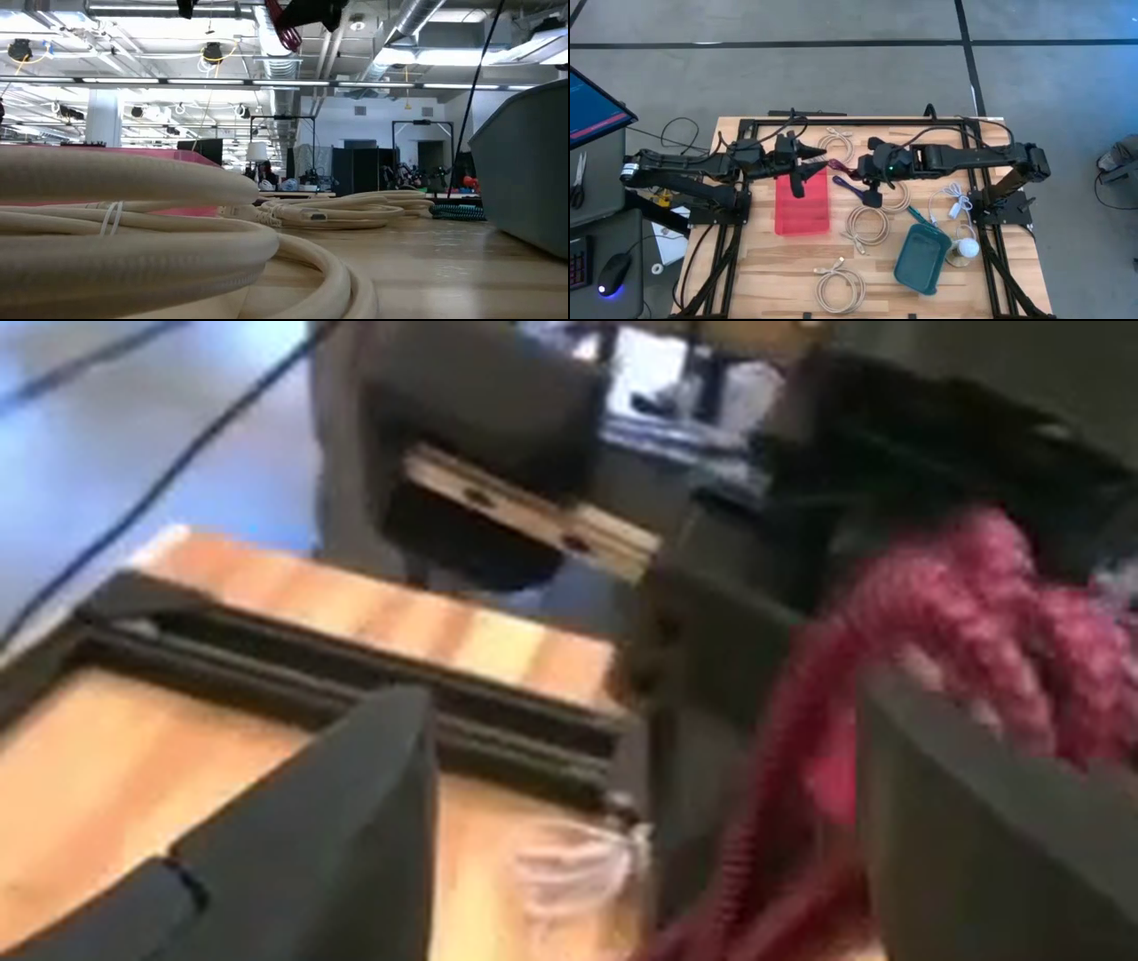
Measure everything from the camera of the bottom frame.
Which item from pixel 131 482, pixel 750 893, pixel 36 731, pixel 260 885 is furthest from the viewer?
pixel 131 482

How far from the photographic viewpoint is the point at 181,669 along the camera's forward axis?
0.749 m

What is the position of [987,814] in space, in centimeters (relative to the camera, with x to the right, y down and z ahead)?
(2.5, 1.0, 8.4)

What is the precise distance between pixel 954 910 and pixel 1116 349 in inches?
4.51

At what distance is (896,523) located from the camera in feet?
0.716

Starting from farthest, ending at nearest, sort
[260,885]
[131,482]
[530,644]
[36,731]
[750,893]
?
[131,482], [530,644], [36,731], [750,893], [260,885]

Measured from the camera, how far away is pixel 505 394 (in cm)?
22.1

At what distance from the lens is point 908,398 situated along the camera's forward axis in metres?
0.204

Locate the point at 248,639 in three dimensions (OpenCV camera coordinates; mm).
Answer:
(-188, -2, 782)

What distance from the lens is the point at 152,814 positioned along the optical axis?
654 mm

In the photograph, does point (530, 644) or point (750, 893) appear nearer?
point (750, 893)

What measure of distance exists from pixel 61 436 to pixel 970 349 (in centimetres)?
327.8

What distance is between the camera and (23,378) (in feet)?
11.215

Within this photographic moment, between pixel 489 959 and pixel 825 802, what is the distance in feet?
1.593

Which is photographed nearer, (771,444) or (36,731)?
(771,444)

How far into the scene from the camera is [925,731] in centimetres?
9.7

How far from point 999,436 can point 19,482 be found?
303.0 cm

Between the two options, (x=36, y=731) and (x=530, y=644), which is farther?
(x=530, y=644)

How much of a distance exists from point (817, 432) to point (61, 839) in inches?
19.96

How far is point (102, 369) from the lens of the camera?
3.576 m

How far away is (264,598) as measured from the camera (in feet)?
2.747

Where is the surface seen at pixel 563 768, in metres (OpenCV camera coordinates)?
(-0.004, 0.066, 0.730)

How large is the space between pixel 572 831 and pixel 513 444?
48.4 cm
